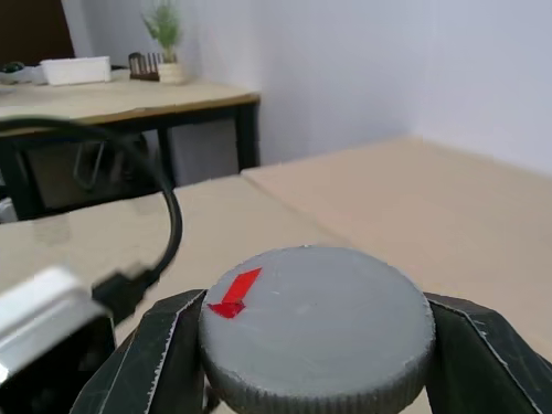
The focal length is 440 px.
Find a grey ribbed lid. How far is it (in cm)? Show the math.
Position in the image: (324, 353)
Opposite edges: (200, 340), (433, 340)
Size in the image = 433 - 200 = 233 px
Actual size ~ 4.5 cm
Depth = focal length * actual size / size in the image = 440 * 4.5 / 233 = 8.5 cm
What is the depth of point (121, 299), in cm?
16.3
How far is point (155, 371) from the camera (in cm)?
6.7
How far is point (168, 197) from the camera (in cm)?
19.7
